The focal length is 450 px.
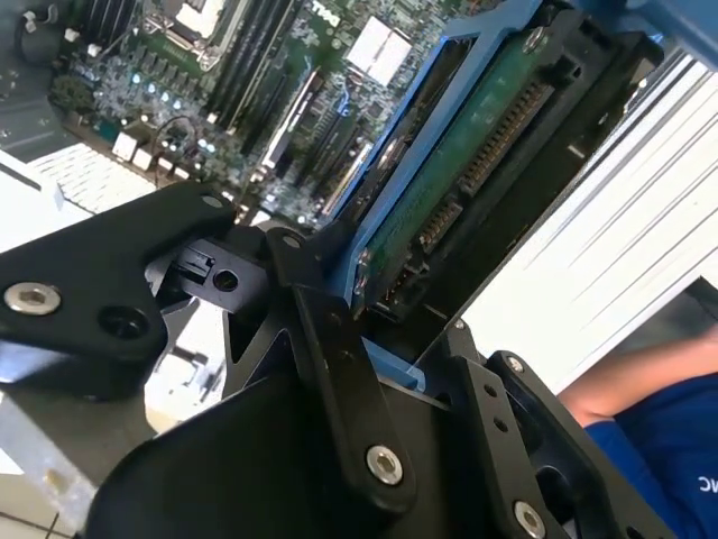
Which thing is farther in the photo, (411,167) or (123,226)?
(411,167)

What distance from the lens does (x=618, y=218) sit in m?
0.501

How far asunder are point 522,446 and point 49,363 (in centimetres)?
8.3

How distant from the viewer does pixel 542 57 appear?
0.098 metres

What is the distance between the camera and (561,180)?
104 mm

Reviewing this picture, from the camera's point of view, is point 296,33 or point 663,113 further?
point 663,113

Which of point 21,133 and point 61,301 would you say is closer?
point 61,301

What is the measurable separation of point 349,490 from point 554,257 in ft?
1.728

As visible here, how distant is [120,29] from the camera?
405 mm

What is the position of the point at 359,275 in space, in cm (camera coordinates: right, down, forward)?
(0.1, 0.3, 12.9)

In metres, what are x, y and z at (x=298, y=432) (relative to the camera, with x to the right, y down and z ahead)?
(-0.010, 0.028, 0.074)

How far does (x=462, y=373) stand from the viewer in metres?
0.103

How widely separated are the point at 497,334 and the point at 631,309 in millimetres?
168

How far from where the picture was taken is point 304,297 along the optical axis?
0.094 meters

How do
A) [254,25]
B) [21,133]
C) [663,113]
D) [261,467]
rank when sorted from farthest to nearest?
[663,113]
[254,25]
[21,133]
[261,467]

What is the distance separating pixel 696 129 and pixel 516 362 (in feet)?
1.552

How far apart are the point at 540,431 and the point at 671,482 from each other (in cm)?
79.6

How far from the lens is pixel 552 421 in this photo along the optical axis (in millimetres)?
105

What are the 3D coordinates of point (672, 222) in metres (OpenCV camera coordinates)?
(0.357, -0.050, 0.497)

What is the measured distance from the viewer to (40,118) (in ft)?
1.237

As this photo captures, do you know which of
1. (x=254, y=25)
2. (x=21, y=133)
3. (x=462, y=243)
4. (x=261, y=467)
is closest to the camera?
(x=261, y=467)

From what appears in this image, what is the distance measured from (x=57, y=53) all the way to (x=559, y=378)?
69.6 centimetres

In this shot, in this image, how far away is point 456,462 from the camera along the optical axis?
0.085 meters
